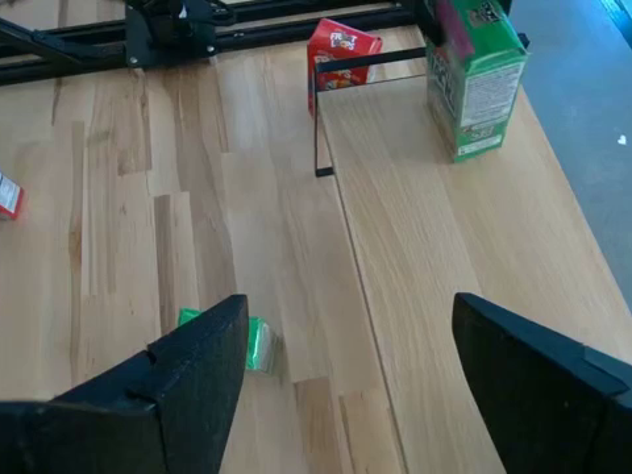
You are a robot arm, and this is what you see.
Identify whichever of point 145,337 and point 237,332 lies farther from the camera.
point 145,337
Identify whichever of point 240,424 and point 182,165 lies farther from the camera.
point 182,165
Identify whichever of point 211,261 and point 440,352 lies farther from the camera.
point 211,261
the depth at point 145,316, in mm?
473
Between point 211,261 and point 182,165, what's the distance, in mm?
141
